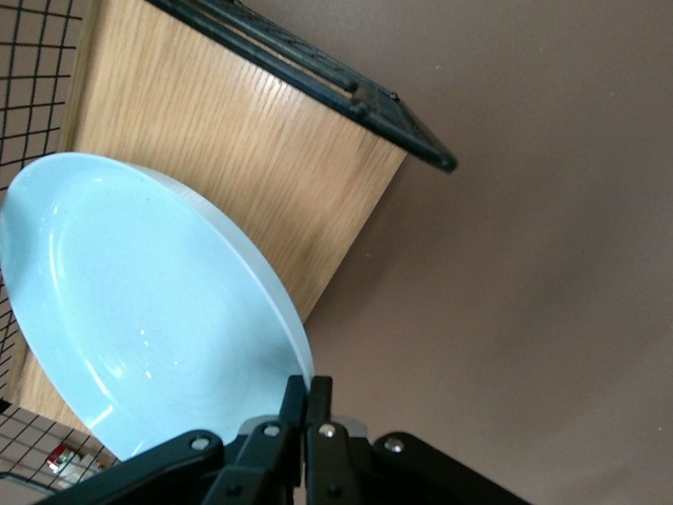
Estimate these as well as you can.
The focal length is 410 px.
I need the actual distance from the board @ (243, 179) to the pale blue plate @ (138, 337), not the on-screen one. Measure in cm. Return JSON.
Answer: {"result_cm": 9.8}
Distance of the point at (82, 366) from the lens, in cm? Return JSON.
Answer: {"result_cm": 22.0}
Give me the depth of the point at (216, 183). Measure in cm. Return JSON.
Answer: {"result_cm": 20.1}
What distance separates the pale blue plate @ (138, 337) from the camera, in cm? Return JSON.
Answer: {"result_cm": 20.8}
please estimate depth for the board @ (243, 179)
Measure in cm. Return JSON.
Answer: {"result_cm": 19.9}
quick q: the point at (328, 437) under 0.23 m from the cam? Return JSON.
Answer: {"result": true}
